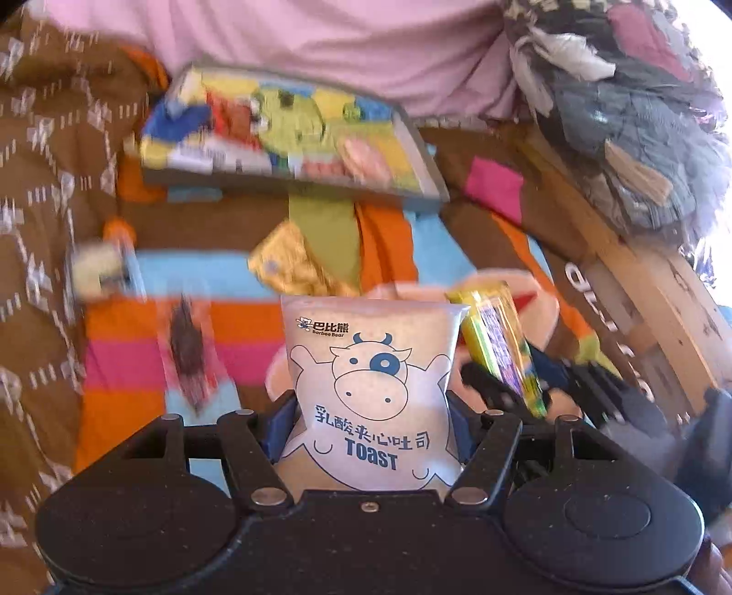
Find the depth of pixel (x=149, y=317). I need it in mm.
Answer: Somewhere near 236 millimeters.
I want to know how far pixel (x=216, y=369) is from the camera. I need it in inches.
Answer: Its depth is about 9.7 inches.
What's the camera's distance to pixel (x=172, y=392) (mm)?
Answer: Estimated at 224 millimeters.
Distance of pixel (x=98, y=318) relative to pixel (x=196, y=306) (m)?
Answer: I get 0.089 meters.
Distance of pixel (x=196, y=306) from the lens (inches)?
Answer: About 10.1 inches from the camera.
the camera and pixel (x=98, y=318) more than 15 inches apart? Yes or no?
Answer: No
